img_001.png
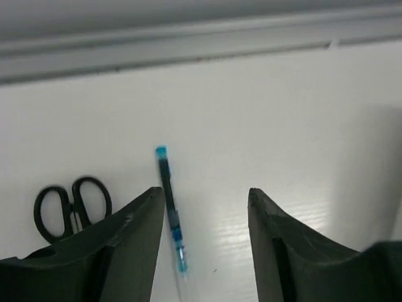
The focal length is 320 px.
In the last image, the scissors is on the left.
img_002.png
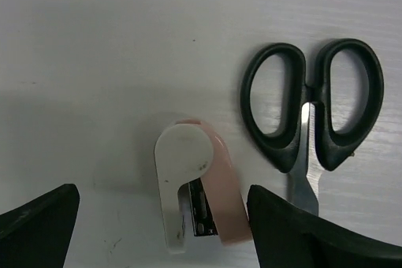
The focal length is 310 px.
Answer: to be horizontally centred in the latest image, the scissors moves left.
